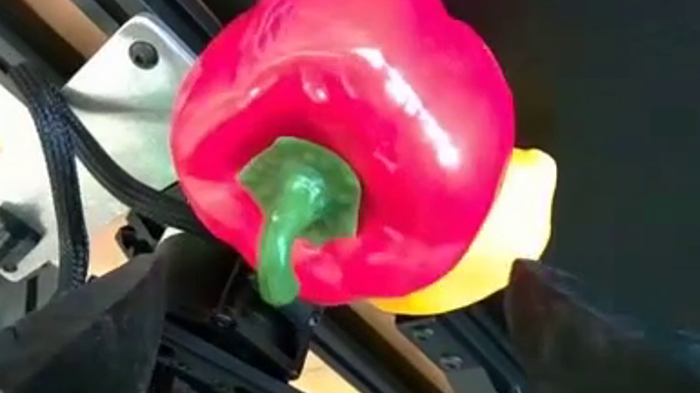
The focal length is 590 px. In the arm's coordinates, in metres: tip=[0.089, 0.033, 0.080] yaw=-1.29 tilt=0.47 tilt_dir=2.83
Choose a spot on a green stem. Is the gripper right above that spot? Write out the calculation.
Green stem: pixel (293, 217)
Going straight down, the gripper lands at: (391, 39)
Error right in the picture: about -0.008 m
Error up in the picture: about 0.004 m
Picture right, in the arm's axes = (cos(yaw), sin(yaw)) = (cos(-1.29), sin(-1.29)) = (0.277, -0.961)
Picture up, in the arm's axes = (-sin(yaw), cos(yaw)) = (0.961, 0.277)
Move = error right * picture right + error up * picture up = -0.008 * (0.277, -0.961) + 0.004 * (0.961, 0.277) = (0.002, 0.009) m
Target = tip + move = (0.089, 0.033) + (0.002, 0.009) = (0.091, 0.042) m
Length of the move = sqrt(0.002^2 + 0.009^2) = 0.009 m
Lined up (within 0.02 m)? 0.009 < 0.02, so yes
